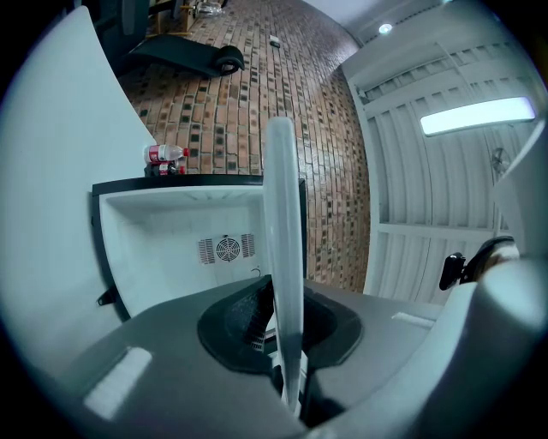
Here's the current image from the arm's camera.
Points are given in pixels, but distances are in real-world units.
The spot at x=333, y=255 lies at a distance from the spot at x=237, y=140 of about 98.1 cm.
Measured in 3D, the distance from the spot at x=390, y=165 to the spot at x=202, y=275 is 201.2 cm.
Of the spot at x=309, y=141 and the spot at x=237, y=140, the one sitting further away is the spot at x=309, y=141.
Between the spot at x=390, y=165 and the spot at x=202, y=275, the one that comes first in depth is the spot at x=202, y=275.
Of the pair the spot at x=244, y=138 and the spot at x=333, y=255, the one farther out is the spot at x=333, y=255.
